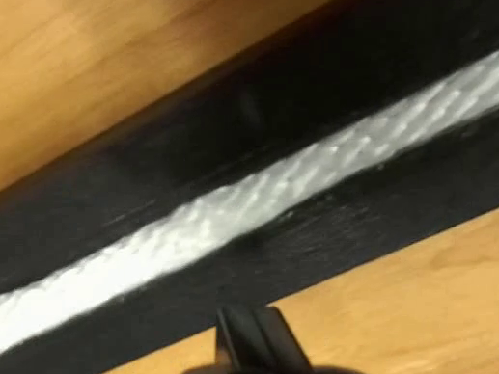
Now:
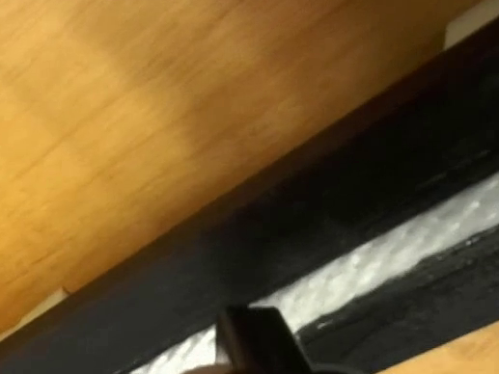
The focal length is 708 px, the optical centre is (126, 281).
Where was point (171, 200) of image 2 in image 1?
out of view
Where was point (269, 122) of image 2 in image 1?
[28, 163]
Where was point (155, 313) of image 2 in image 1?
out of view
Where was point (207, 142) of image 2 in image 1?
out of view
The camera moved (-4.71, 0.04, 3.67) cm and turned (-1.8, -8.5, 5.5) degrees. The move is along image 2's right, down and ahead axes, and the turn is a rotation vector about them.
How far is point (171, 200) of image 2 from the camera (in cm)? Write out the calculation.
Match in image 1: out of view, so can't triangulate
Estimated depth ≈ 24.7 cm
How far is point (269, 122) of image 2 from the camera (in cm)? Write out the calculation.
Match in image 1: (28, 163)
Lens distortion: small
Without the rotation = (28, 163) rotated by (1.8, 8.5, -5.5) degrees = (121, 146)
Shift in x = 121 − 269 = -148 px
Pixels from centre = 121 − 126 = -5 px
Depth = (focal length × move right − pixels from centre × move ahead) ÷ shift = (708 × (-4.71) − (-5) × 3.67) ÷ (-148) = (-3334.68 − (-18.35)) ÷ (-148) = -3316.33 ÷ (-148) = 22.4 cm
